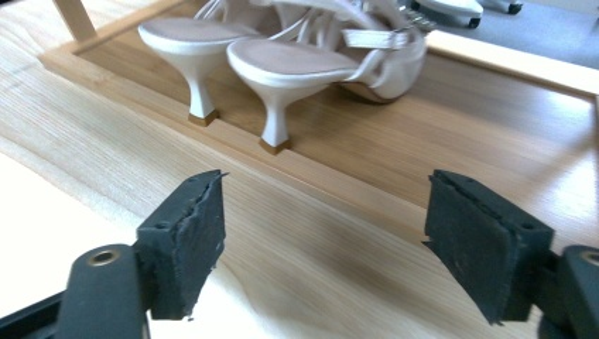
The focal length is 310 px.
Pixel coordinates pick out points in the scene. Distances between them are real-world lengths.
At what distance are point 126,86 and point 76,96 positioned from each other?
0.045m

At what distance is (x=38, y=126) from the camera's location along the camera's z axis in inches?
9.12

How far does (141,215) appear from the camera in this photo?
7.23 inches

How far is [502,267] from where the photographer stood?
6.9cm

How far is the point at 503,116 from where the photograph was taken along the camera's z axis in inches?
9.66

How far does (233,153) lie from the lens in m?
0.211

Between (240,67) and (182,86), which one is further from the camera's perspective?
(182,86)

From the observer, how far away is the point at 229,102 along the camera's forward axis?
0.247m

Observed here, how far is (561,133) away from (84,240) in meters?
0.336

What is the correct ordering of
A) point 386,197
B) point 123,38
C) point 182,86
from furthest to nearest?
point 123,38
point 182,86
point 386,197

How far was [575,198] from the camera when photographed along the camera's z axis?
0.195m

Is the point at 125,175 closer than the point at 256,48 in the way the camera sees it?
No

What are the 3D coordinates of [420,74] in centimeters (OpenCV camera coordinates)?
(11.1, -8.7, 28.0)

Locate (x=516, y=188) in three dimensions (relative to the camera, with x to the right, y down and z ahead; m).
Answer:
(0.142, 0.013, 0.199)

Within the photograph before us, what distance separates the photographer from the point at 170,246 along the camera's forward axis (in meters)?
0.065

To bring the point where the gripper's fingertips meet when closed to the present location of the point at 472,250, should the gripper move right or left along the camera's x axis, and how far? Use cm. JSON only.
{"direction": "right", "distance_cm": 3.6}

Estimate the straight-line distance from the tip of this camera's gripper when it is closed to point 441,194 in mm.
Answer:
40

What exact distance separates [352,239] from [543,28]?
6.594 ft

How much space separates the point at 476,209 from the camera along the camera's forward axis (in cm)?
7.6

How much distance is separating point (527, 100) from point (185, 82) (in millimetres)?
291

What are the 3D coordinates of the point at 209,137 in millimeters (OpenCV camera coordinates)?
(-62, -22, 215)

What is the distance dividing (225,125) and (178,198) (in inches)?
5.96

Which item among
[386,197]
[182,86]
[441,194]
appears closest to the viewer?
[441,194]

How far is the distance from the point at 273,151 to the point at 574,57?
1.833 m

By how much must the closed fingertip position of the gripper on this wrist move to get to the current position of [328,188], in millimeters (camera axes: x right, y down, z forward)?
(9, 5, 77)

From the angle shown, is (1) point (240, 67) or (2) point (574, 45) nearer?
(1) point (240, 67)

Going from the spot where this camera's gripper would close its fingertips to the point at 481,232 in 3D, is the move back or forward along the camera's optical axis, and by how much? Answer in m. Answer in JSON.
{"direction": "back", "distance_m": 0.037}
